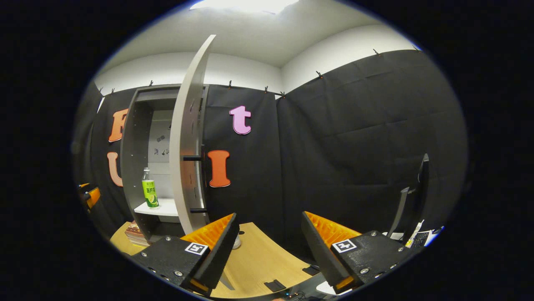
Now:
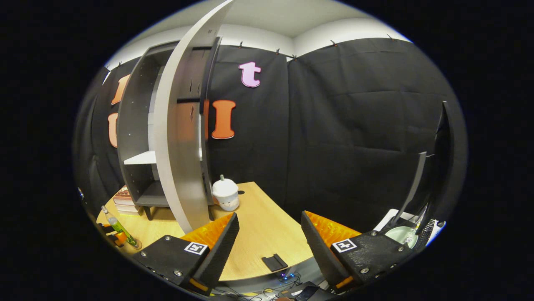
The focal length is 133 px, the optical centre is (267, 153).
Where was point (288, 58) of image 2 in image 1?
[276, 96]
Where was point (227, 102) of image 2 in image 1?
[222, 152]
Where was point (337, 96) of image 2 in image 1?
[324, 138]
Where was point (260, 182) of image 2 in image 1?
[259, 223]
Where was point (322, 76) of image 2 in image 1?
[309, 117]
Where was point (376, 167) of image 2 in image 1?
[365, 202]
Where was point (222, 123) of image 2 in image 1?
[218, 172]
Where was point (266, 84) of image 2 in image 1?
[257, 128]
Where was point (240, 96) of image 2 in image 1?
[233, 144]
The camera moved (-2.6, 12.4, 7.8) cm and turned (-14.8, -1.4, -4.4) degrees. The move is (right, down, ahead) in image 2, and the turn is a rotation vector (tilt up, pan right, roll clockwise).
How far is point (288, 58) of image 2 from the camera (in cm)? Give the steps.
Match in image 1: (276, 96)
Lens distortion: too large to triangulate
Estimated depth ≈ 112.7 cm
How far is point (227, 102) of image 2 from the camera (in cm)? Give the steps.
Match in image 1: (222, 152)
Lens distortion: too large to triangulate
Estimated depth ≈ 84.2 cm
